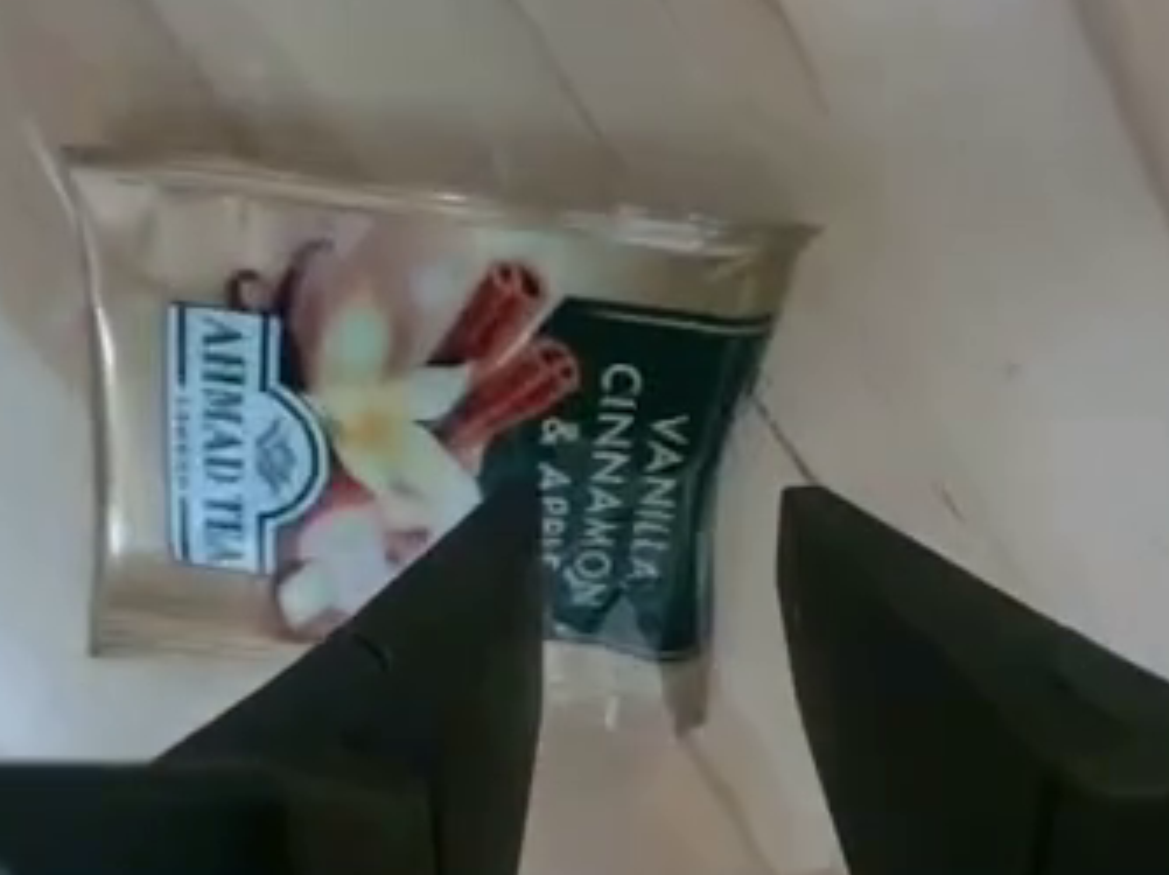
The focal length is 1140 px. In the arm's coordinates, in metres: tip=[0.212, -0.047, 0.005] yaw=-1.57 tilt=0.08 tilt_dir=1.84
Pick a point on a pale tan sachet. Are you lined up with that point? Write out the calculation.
Pale tan sachet: pixel (428, 425)
Going straight down, the gripper lands at: (660, 449)
Error right in the image ~ -0.025 m
Error up in the image ~ 0.002 m
Image right, in the arm's axes = (cos(yaw), sin(yaw)) = (cos(-1.57), sin(-1.57)) = (0.001, -1.000)
Image up, in the arm's axes = (-sin(yaw), cos(yaw)) = (1.000, 0.001)
Move = error right * image right + error up * image up = -0.025 * (0.001, -1.000) + 0.002 * (1.000, 0.001) = (0.002, 0.025) m
Goal = tip + move = (0.212, -0.047) + (0.002, 0.025) = (0.214, -0.022) m
Length of the move = sqrt(0.002**2 + 0.025**2) = 0.025 m
Lined up (within 0.02 m)? 0.025 >= 0.02, so no
